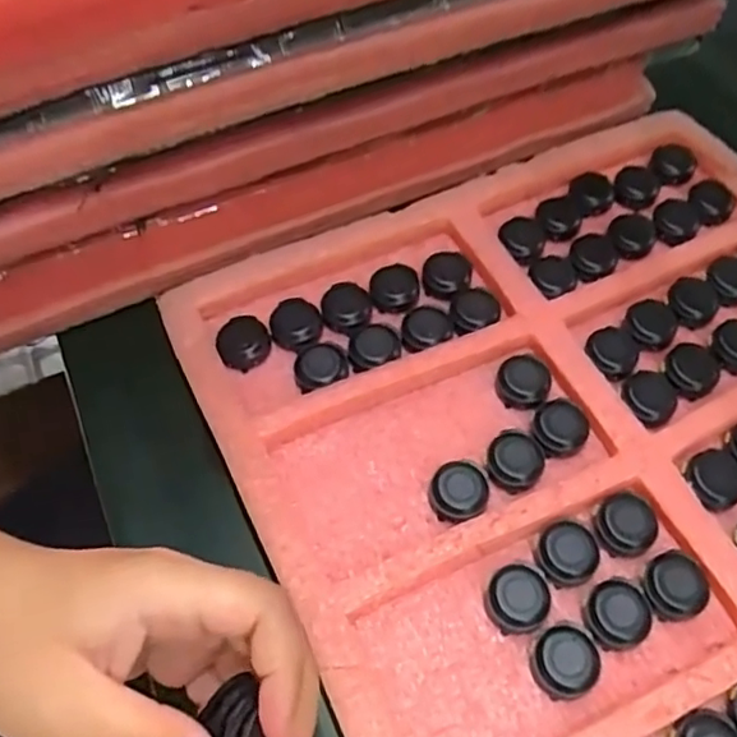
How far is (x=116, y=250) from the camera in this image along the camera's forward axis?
40.0 cm

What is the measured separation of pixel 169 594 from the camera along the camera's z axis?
0.238 metres

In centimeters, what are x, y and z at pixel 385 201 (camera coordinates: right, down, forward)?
(1.1, -10.9, 46.3)

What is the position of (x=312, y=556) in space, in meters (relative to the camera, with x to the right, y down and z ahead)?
(-0.026, 0.089, 0.344)

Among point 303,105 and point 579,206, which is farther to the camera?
point 579,206

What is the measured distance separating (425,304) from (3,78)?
0.234 metres

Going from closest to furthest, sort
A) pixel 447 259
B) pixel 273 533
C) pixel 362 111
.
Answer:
pixel 273 533 < pixel 362 111 < pixel 447 259

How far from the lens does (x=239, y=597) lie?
9.42 inches

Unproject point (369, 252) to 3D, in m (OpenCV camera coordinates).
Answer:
(0.001, -0.071, 0.434)

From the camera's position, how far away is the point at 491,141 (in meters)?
0.451

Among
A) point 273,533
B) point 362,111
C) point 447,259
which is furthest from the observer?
point 447,259

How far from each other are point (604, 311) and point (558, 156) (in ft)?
0.389

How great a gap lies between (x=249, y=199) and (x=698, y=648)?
0.323 metres

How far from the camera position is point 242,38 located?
328mm

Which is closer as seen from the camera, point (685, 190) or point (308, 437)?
point (308, 437)

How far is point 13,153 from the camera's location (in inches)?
12.78

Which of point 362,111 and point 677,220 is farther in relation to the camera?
point 677,220

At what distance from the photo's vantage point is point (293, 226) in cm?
44.7

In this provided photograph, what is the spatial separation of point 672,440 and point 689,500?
0.105 ft

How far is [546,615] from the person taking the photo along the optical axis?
1.072ft

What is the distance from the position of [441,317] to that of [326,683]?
20.1cm

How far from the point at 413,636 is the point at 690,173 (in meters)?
0.334

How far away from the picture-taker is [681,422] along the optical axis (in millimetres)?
369
